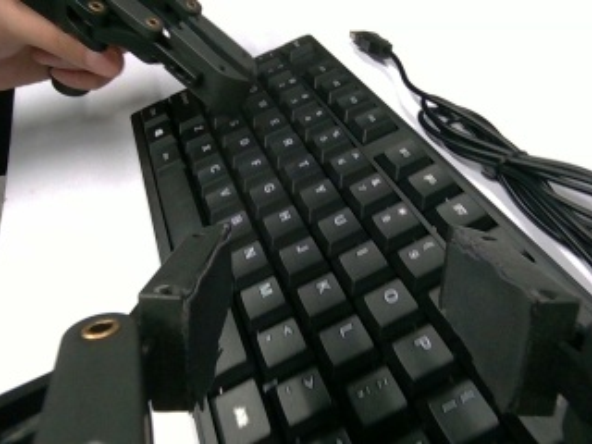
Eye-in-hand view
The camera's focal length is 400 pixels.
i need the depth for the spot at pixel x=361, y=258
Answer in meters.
0.146 meters
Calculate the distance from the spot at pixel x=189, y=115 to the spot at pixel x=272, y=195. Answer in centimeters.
9.1 centimeters
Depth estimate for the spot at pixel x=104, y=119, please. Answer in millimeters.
284 millimeters
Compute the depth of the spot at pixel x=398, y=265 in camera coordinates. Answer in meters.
0.144 meters
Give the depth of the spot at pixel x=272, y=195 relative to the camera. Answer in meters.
0.177 meters
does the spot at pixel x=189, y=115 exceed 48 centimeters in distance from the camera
no
